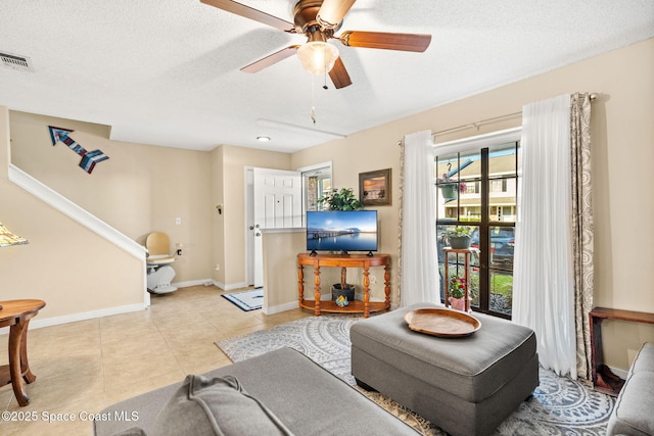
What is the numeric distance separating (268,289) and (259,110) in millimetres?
2126

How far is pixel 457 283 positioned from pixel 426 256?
0.40 metres

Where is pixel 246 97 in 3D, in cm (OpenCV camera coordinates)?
(-80, -120, 300)

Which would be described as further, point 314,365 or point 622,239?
point 622,239

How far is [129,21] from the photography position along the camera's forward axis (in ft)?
5.97

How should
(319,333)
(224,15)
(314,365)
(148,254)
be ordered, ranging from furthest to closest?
(148,254) > (319,333) > (224,15) > (314,365)

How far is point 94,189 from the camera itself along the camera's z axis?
444 cm

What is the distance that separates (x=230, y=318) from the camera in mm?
3635

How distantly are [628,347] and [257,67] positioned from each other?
3.26 metres

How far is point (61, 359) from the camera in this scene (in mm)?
2623

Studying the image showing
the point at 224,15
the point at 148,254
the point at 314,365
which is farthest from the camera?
the point at 148,254

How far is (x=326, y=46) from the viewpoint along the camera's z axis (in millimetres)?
1533

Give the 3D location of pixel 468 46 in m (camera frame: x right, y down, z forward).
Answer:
(0.99, -1.21, 2.12)

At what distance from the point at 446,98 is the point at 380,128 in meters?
0.99

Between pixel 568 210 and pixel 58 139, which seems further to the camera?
pixel 58 139

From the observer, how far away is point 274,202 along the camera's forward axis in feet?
17.2

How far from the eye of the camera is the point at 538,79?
2564 millimetres

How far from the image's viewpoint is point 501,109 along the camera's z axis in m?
2.80

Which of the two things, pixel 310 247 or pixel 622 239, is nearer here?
pixel 622 239

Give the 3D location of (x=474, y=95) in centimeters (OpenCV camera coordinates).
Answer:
(146, -121, 299)

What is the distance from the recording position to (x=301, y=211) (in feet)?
18.3

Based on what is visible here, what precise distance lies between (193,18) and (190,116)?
194 centimetres

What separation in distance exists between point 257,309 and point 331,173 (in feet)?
7.41
